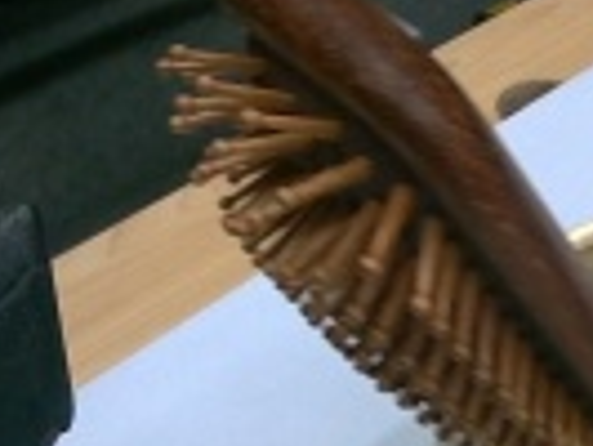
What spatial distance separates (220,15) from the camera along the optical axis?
1922 mm

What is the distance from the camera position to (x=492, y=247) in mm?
139

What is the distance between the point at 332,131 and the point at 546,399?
0.058 m

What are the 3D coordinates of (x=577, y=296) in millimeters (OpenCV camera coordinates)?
(44, 11, 146)

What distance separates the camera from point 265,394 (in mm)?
382

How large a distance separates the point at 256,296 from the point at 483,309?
28.0 cm

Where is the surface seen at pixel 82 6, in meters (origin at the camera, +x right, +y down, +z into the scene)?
(-0.403, -0.419, 2.020)

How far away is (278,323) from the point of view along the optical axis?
0.410 m

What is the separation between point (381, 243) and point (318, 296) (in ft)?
0.046

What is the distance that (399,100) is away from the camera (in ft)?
0.443

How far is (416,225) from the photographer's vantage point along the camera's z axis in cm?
14.2

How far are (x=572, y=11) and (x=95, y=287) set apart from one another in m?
0.334

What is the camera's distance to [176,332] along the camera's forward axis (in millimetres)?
415

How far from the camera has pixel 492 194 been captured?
0.442 ft

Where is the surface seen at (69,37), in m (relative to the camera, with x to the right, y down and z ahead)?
(-0.410, -0.342, 1.930)

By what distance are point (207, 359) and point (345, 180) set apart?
0.267 metres

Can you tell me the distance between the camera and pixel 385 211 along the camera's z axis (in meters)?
0.140
